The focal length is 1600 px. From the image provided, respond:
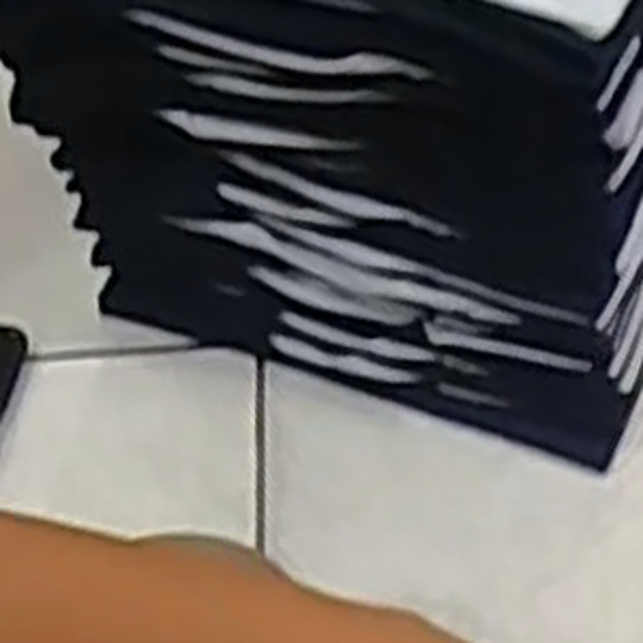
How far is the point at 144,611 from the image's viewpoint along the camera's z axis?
511mm

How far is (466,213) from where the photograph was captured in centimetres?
74.1

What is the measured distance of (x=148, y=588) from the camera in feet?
1.704

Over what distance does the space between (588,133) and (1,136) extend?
48.4 cm

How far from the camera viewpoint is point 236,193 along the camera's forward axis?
0.793m

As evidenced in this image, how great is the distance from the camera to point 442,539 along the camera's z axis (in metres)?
0.801

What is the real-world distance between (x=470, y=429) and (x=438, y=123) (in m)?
0.209

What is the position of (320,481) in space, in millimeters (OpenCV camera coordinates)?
(0, 80, 822)

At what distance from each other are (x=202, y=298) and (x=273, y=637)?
1.245 ft

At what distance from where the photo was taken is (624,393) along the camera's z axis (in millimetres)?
816

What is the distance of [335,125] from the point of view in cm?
72.1

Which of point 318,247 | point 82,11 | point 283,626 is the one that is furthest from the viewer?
point 318,247

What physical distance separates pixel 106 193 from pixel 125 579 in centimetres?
35.5

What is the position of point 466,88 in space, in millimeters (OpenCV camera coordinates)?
(61, -99, 670)

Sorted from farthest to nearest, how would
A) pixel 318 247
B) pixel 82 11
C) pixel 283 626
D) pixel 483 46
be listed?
pixel 318 247 > pixel 82 11 > pixel 483 46 > pixel 283 626

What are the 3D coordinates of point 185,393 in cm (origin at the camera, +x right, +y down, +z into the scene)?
(-7.2, 3.8, 87.0)

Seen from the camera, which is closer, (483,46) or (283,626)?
(283,626)

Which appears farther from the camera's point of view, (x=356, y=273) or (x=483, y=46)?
(x=356, y=273)

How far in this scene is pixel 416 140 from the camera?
2.329 feet

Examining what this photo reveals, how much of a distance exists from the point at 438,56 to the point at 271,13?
7.2 centimetres

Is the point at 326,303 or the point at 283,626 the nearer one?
the point at 283,626

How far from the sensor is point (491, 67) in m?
0.653

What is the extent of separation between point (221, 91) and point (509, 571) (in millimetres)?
271
